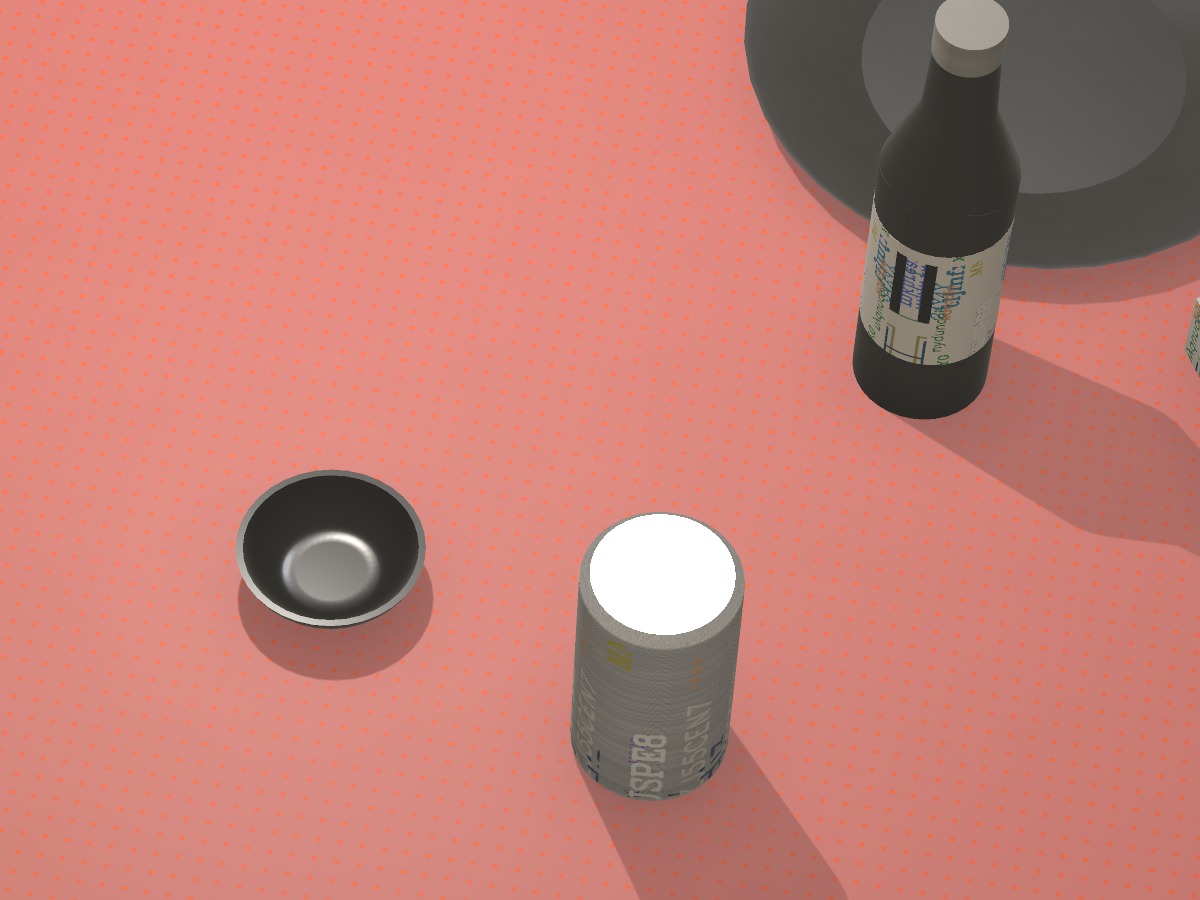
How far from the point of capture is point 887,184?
1990 mm

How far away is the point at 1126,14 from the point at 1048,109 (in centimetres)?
7.1

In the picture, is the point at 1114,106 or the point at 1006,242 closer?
the point at 1006,242

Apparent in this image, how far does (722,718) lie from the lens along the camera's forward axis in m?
1.95

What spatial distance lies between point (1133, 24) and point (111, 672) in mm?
586

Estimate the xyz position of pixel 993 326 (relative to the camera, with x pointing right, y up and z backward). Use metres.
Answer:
(0.171, 0.054, -2.068)

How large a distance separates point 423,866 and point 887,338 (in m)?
0.31

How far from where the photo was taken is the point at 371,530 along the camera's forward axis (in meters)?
2.04

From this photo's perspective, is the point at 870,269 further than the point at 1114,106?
No

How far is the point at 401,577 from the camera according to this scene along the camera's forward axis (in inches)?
79.57

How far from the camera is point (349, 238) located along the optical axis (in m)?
2.14

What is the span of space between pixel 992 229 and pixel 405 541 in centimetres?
28.2

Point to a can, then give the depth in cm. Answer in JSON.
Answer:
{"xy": [655, 655], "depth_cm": 188.1}

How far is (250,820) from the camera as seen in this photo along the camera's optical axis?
1.96m

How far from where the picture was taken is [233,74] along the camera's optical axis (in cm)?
219.5

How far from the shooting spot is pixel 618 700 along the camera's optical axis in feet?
6.28

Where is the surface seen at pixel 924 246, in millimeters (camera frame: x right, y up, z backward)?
(136, 85, -1997)
